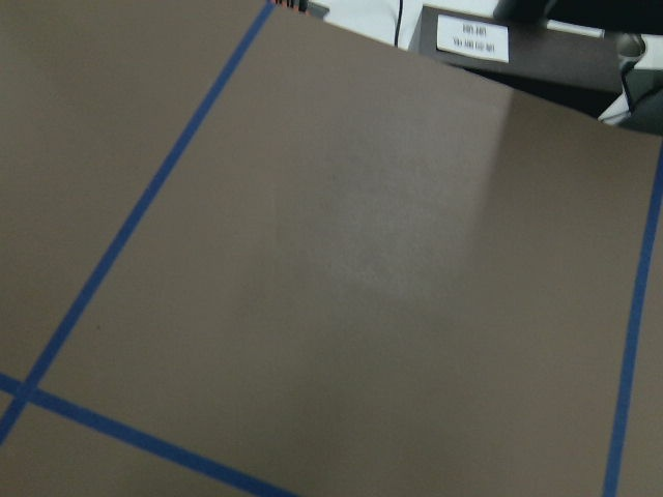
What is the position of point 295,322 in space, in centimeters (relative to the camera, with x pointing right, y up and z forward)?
(-2.7, -5.6, 35.6)

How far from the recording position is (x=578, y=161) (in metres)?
0.430

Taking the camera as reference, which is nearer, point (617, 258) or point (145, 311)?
point (145, 311)

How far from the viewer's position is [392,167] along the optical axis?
411mm

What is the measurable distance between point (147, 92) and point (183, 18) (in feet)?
0.293

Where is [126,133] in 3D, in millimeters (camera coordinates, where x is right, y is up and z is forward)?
(-171, 95, 399)

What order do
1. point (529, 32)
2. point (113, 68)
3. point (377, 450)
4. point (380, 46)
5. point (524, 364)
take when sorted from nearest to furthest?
point (377, 450)
point (524, 364)
point (113, 68)
point (380, 46)
point (529, 32)

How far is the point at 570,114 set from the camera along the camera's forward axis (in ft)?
1.467

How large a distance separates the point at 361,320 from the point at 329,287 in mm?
35

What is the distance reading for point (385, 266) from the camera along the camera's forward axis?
0.378 metres

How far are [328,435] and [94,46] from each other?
1.269 ft

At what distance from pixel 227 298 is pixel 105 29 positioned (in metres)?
0.280

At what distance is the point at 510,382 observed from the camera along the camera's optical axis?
35.5 centimetres

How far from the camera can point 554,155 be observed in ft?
1.410

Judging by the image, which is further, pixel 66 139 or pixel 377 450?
pixel 66 139

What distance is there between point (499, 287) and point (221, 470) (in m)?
0.246

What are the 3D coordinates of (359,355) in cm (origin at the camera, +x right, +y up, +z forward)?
(2.0, -8.0, 35.2)

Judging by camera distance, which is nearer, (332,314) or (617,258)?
(332,314)

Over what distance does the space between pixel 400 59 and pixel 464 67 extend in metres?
0.088

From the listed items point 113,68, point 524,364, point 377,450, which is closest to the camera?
point 377,450

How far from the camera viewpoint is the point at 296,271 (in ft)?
1.215

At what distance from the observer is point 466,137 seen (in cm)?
42.9

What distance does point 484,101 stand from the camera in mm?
444
